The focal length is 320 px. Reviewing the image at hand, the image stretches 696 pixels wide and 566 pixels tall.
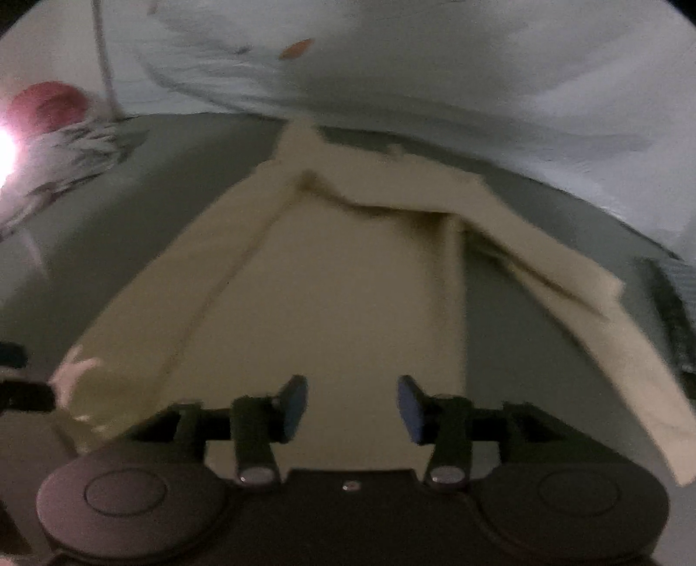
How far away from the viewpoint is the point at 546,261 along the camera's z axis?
286 millimetres

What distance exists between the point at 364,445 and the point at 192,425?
0.401 feet

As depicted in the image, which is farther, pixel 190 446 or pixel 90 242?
pixel 90 242

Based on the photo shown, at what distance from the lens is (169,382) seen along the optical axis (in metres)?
0.189

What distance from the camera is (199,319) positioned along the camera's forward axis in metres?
0.225

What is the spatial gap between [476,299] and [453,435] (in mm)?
206

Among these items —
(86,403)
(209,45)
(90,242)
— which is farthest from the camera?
(209,45)

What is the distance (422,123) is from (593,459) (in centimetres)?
53.1

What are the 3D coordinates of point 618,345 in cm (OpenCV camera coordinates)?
(24.9, 3.8, 22.9)

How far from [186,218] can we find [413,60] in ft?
1.269

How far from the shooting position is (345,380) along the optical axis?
20.0 cm

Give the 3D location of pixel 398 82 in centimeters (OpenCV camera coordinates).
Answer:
(6.7, -34.4, 41.4)

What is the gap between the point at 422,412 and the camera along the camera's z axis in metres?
0.092

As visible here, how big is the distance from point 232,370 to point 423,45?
18.86 inches

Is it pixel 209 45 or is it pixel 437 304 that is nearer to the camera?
pixel 437 304

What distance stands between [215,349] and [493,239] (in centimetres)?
26.3

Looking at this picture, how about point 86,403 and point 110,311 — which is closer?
point 86,403

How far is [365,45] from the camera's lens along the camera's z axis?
14.82 inches

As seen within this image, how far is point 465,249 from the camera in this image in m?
0.300

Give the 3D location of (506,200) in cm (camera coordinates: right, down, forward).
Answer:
(20.7, -14.2, 39.4)

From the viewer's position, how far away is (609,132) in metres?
0.331

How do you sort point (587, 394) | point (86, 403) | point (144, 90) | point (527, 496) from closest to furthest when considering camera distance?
point (527, 496)
point (86, 403)
point (587, 394)
point (144, 90)

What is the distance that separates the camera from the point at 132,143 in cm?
49.2
